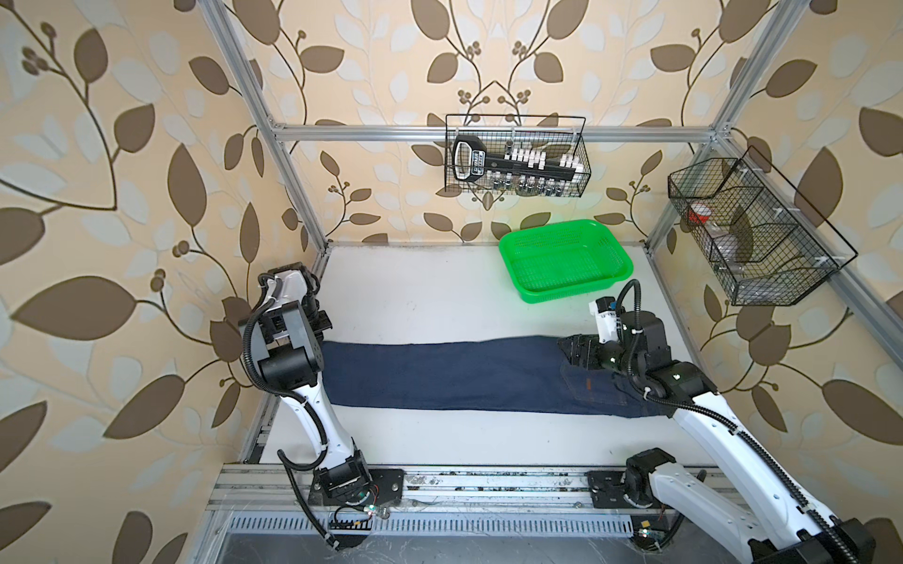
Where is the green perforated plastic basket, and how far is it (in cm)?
(547, 262), 117.4 cm
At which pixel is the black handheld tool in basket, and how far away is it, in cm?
(471, 161), 86.7 cm
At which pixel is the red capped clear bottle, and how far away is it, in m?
(700, 213), 0.823 m
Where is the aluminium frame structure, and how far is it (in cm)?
(276, 135), 93.2 cm
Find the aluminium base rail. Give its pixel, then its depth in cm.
(256, 500), 74.1 cm
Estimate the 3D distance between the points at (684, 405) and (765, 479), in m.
0.112
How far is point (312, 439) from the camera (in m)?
0.611
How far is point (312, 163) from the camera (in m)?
1.031
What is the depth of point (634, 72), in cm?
83.2
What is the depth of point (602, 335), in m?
0.693
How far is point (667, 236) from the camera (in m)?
1.200
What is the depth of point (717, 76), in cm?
83.9
